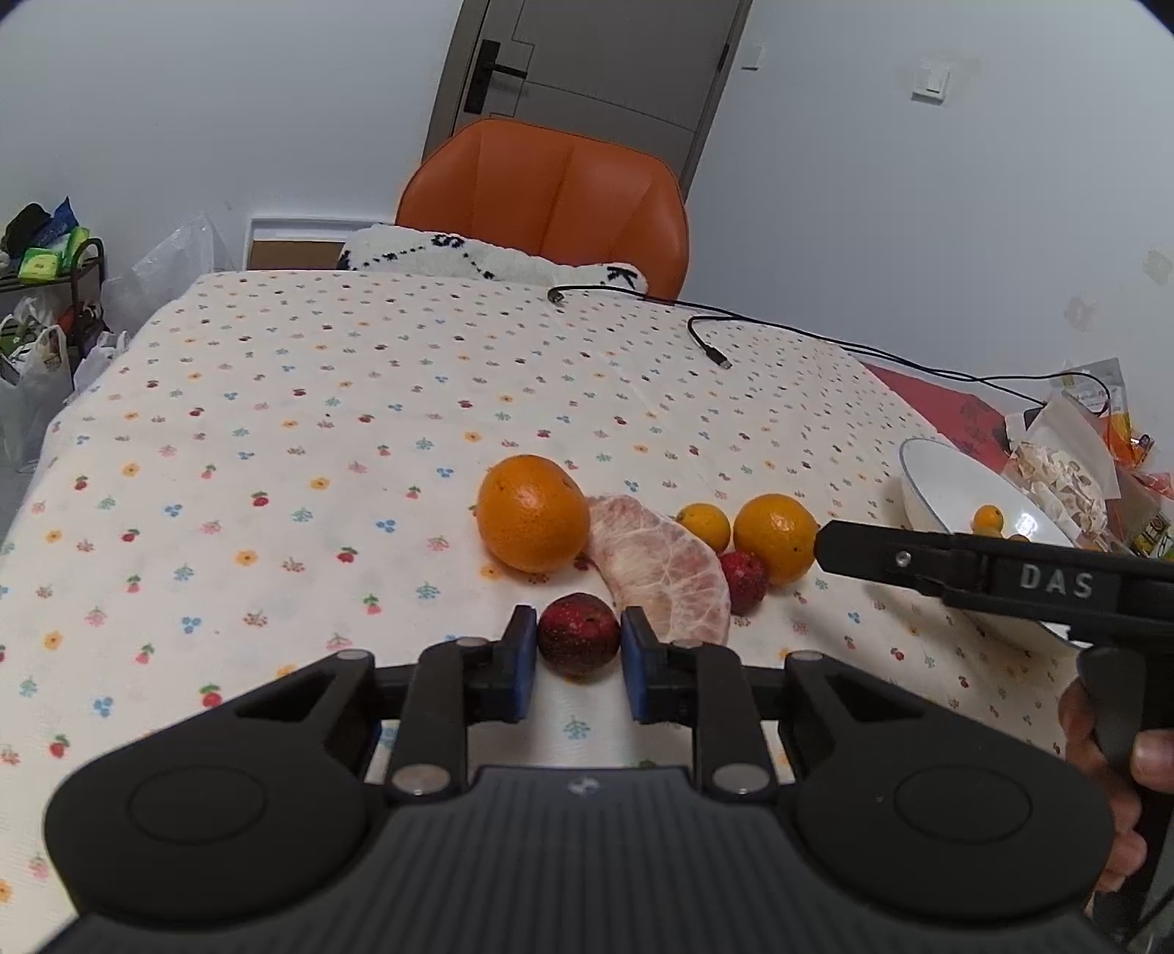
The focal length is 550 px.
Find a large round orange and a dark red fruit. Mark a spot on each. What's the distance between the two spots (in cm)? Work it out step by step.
Large round orange: pixel (532, 511), depth ~ 17.9 cm
Dark red fruit: pixel (577, 627), depth ~ 14.7 cm
Gap in the image plane ~ 3.4 cm
Depth gap = 17.9 - 14.7 = 3.2 cm
Distance = sqrt(gap in the image plane**2 + depth gap**2) = sqrt(3.4**2 + 3.2**2) = 4.7 cm
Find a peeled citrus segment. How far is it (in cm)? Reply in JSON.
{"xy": [654, 564], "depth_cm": 18.4}
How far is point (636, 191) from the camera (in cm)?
80.5
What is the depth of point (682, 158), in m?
1.567
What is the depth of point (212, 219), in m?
1.167
